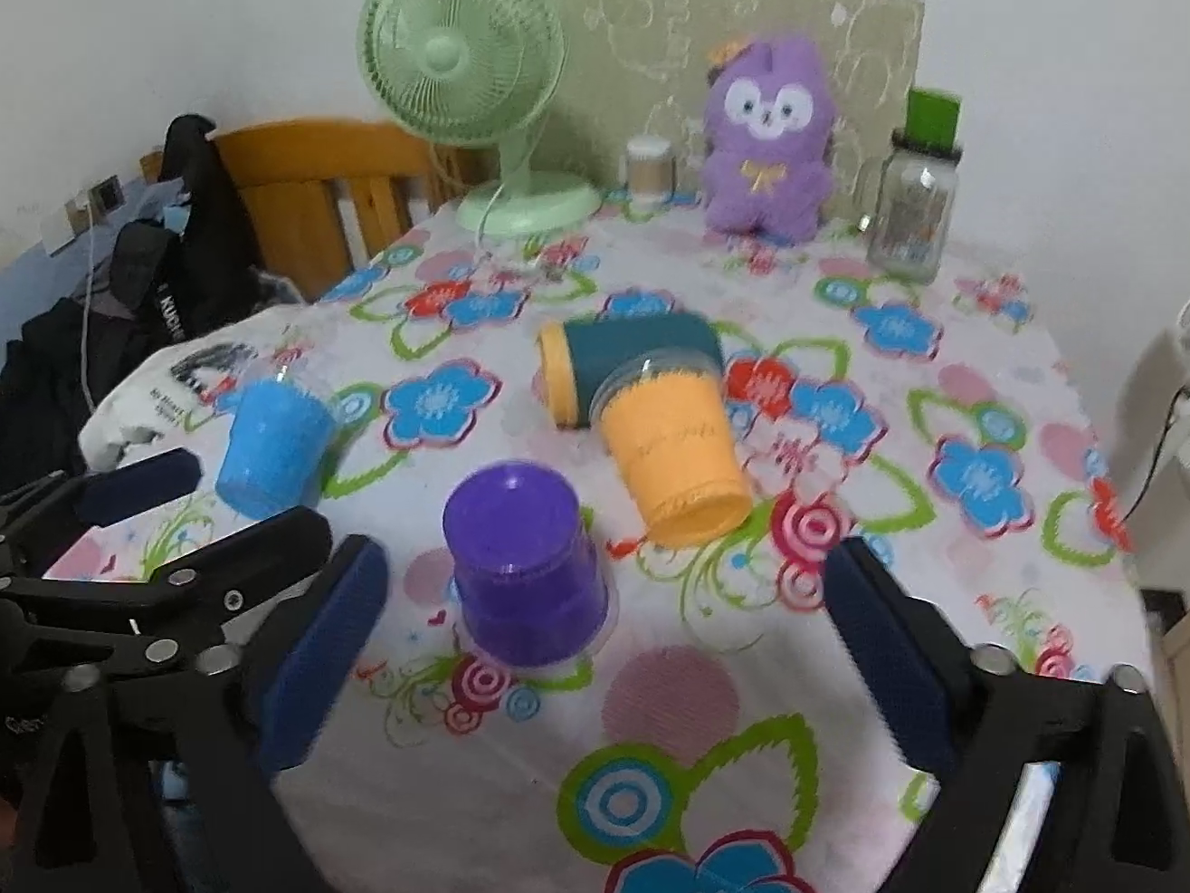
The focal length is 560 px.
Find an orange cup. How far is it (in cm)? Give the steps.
Position in the image: (661, 417)
Edges: (645, 355), (694, 545)
Size in the image = sqrt((694 - 645)**2 + (545 - 355)**2) = 196 px
Actual size ~ 10.0 cm
Distance = focal length * actual size / size in the image = 560 * 10.0 / 196 = 28.6 cm
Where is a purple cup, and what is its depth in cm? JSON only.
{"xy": [529, 578], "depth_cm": 19.0}
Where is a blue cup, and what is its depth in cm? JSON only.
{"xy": [283, 430], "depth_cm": 29.0}
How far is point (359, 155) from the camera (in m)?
0.748
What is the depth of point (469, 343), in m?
0.434
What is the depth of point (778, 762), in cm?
18.8
